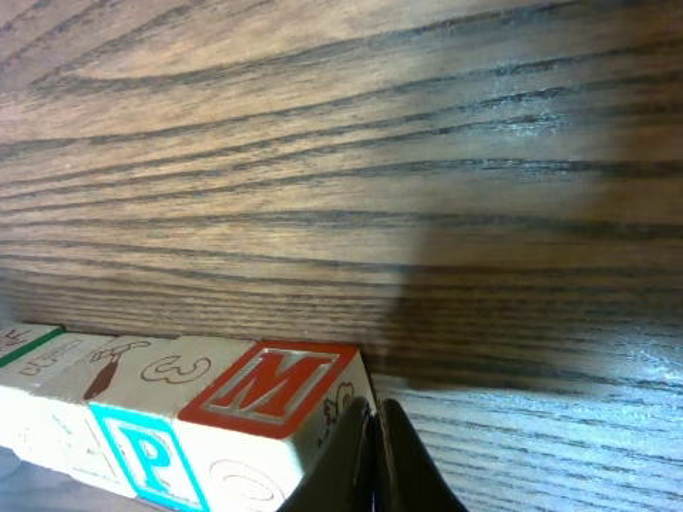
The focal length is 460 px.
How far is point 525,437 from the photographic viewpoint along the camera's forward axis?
9.3 cm

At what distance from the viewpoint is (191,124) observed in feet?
0.335

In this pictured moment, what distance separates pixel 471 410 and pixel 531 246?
40 millimetres

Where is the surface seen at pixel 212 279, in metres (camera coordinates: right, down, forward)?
(-0.032, 0.006, 0.120)

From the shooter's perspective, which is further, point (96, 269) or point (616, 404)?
point (96, 269)

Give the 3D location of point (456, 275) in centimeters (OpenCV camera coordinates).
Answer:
(2.2, 0.4, 8.6)

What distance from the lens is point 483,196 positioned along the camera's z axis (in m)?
0.077

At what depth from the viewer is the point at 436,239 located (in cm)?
8.5

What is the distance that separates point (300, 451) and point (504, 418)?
0.139ft

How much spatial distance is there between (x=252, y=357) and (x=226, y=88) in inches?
2.40

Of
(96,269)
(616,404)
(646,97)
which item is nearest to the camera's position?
(646,97)

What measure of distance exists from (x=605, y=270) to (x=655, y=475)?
4.4cm

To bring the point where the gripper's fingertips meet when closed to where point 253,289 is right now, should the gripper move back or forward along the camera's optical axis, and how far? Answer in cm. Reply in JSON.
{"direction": "forward", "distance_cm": 1.9}

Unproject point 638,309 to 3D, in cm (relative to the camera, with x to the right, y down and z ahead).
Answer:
(4.9, 0.9, 7.2)

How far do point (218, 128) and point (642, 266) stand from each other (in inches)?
3.31

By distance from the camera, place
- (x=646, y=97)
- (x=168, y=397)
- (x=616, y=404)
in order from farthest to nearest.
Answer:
1. (x=168, y=397)
2. (x=616, y=404)
3. (x=646, y=97)

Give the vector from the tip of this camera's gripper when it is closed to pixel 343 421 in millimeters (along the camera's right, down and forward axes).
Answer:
(-6, -6, -15)

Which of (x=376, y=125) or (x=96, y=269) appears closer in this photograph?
(x=376, y=125)

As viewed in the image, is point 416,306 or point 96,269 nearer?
point 416,306

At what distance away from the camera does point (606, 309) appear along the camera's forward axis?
7.5cm

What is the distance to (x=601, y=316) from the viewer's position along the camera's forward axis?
2.98 inches

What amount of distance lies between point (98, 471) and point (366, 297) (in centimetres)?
9.0

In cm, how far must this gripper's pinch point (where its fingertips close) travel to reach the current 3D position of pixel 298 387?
1.7

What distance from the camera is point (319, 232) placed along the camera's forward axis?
3.83 inches

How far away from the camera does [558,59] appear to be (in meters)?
0.064

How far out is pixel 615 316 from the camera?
75mm

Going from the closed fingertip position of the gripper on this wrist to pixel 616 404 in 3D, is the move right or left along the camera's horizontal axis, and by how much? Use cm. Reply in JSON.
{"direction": "right", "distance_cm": 4.4}
